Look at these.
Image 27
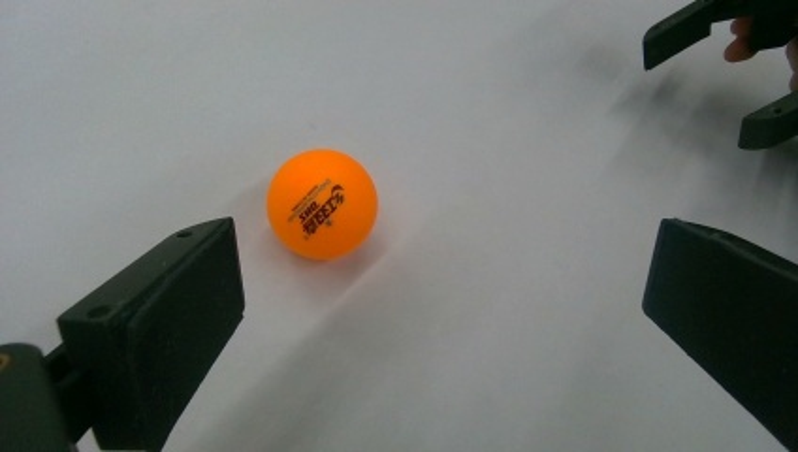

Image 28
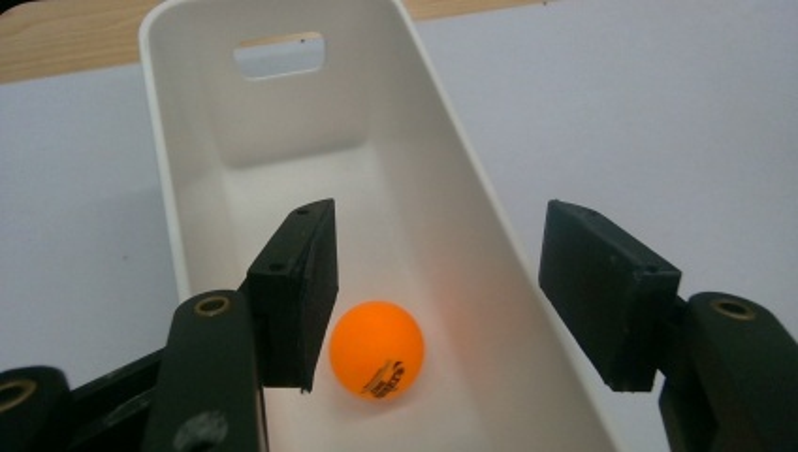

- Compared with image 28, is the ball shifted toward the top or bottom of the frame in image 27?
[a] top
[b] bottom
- [a] top
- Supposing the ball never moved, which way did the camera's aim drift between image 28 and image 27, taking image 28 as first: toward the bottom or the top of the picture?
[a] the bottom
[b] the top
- [a] the bottom
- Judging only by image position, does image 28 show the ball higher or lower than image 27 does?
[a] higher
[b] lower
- [b] lower
